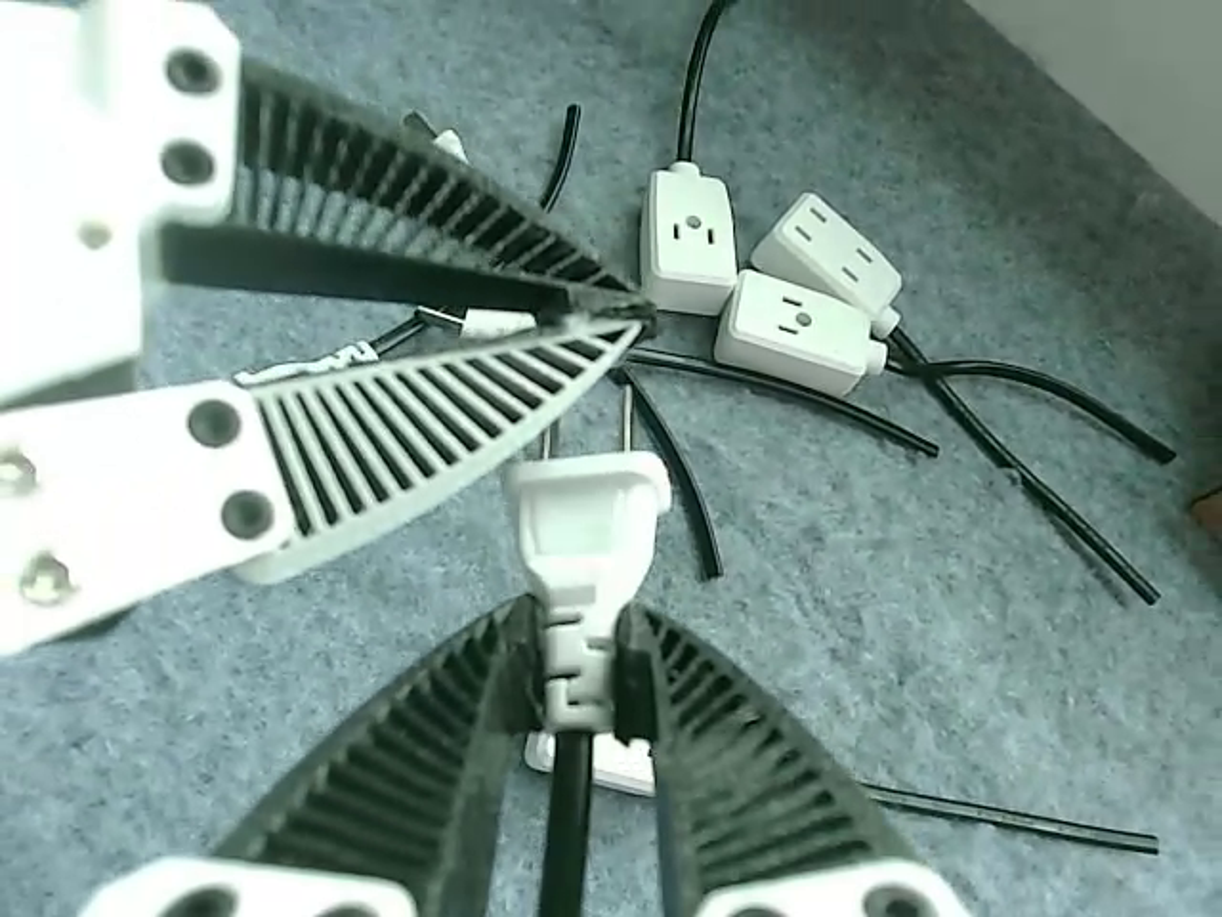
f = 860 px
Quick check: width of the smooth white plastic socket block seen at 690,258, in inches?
The physical width of the smooth white plastic socket block seen at 690,258 comes out to 1.2 in.
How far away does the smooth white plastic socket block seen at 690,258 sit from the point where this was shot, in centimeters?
From the lens, the smooth white plastic socket block seen at 690,258 is about 28.3 cm away.
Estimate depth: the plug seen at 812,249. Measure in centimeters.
Looking through the camera, the plug seen at 812,249 is about 29.6 cm away.
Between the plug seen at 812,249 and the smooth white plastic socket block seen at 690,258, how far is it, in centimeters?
In the real scene, the smooth white plastic socket block seen at 690,258 and the plug seen at 812,249 are separated by 4.5 cm, point to point.
